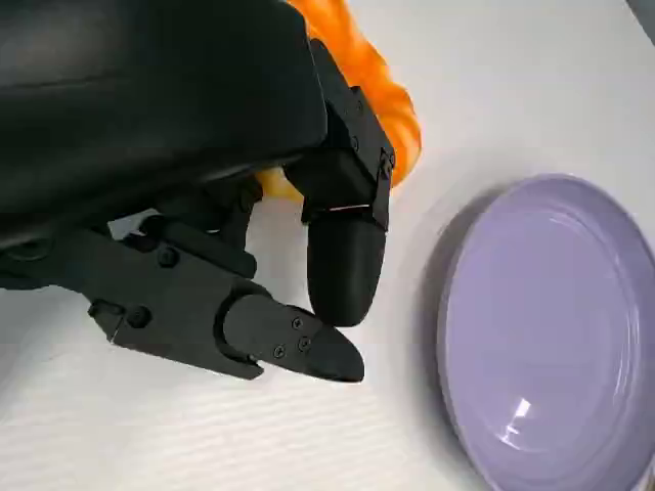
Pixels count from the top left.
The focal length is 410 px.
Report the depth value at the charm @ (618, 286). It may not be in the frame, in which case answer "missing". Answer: missing
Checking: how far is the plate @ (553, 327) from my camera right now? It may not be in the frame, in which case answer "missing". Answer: About 0.258 m.
